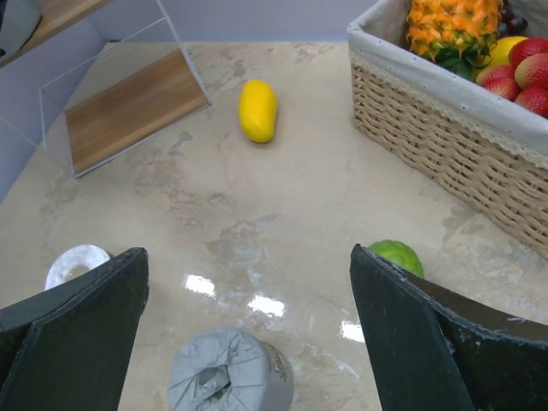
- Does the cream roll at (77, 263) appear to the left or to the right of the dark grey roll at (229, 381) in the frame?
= left
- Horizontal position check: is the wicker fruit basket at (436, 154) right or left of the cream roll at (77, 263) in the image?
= right
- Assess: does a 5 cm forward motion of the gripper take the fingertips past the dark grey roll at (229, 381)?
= Yes
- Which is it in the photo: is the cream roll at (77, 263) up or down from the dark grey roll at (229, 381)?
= up
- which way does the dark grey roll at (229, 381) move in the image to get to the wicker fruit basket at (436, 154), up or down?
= up
